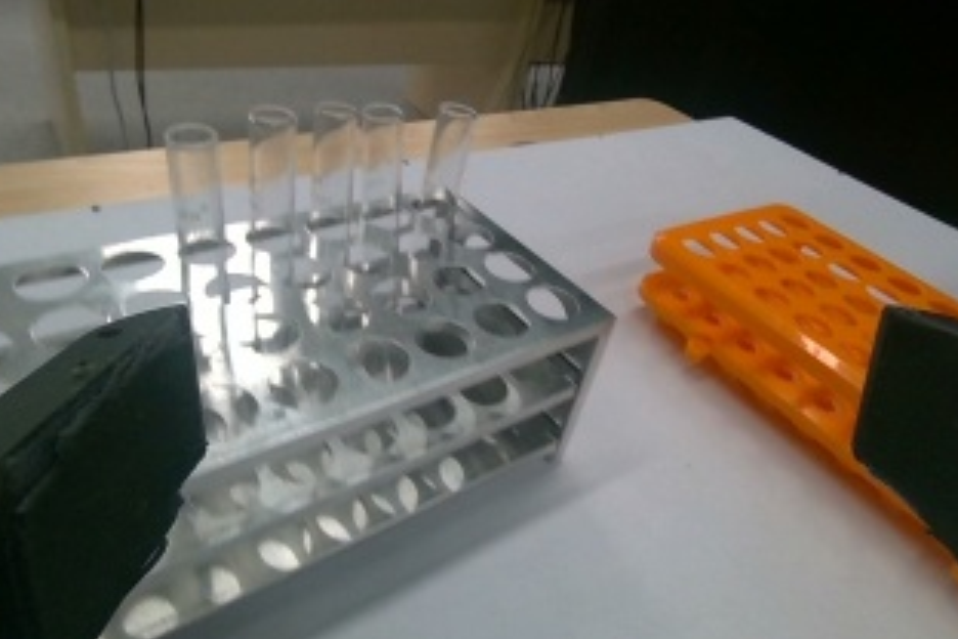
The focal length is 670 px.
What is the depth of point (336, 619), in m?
0.205
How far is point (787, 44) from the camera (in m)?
1.242
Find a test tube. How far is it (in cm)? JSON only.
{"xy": [188, 139], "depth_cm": 20.1}
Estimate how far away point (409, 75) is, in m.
2.424
